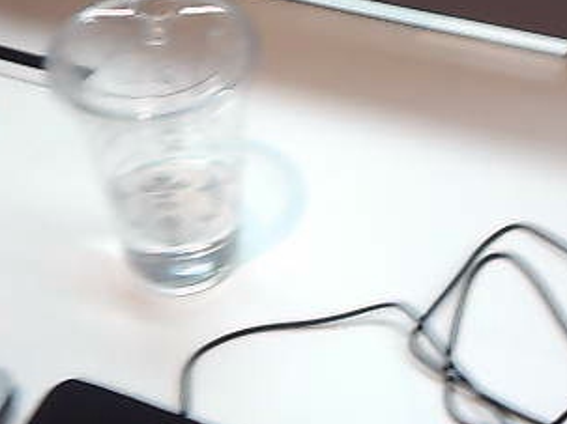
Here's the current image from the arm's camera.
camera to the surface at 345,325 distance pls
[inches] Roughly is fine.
18 in
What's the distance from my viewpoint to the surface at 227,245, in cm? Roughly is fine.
46 cm
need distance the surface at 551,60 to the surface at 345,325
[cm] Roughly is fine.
27 cm
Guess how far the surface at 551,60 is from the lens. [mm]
596 mm
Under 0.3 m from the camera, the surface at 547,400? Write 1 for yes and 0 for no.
0
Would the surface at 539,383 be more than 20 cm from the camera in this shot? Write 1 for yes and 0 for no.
1
